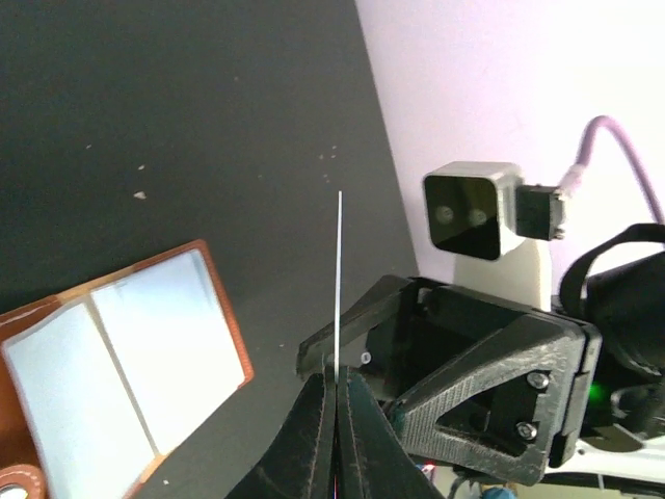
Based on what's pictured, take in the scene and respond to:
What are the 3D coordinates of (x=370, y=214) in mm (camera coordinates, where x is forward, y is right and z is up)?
(546, 49, 51)

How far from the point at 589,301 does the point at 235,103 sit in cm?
28.9

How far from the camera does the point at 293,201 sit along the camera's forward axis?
0.384 m

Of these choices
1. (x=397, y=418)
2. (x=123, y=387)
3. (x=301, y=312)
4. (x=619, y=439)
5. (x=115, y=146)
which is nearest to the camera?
(x=397, y=418)

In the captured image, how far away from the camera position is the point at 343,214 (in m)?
0.475

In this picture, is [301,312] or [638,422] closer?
[638,422]

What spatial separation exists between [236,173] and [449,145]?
48.8 cm

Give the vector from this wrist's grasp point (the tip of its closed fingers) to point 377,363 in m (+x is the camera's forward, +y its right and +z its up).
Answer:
(0.118, 0.022, -0.025)

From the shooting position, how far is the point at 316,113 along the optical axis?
45.9 cm

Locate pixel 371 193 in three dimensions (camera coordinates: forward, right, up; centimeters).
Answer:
(56.3, 5.2, 8.1)

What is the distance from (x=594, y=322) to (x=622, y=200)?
20.12 inches

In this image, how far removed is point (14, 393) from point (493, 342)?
18.9cm

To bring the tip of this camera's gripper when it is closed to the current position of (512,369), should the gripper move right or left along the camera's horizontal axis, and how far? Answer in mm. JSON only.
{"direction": "right", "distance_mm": 64}

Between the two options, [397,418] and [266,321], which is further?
[266,321]

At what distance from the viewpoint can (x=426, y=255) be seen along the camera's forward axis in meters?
0.730

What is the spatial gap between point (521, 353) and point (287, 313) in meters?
0.226

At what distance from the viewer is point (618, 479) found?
2.097 feet

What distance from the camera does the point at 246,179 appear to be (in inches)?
12.94

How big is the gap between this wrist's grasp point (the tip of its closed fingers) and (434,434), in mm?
59

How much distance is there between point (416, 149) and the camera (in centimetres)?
72.6

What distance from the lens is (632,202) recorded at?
609mm

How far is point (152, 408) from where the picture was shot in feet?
0.698

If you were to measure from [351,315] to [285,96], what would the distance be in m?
0.291

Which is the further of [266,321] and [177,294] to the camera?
[266,321]

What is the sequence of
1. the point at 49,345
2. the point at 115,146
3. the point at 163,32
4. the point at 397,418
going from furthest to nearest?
the point at 163,32
the point at 115,146
the point at 49,345
the point at 397,418

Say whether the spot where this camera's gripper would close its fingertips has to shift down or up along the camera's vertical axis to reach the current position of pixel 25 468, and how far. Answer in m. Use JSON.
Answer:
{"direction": "down", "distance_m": 0.044}

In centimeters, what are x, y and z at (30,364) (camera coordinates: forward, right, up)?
(16.8, -12.6, -4.7)
